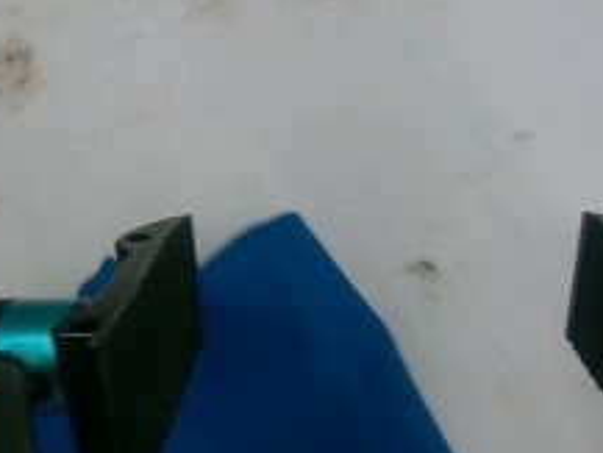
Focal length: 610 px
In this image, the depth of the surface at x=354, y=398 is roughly 153 mm.
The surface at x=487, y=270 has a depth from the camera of 171 mm.
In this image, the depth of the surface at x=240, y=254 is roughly 175 mm.
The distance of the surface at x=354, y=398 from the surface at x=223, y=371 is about 35 mm.
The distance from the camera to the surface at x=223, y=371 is 159 mm.
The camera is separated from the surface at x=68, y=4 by 229 mm.
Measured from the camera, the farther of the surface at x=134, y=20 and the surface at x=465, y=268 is the surface at x=134, y=20.
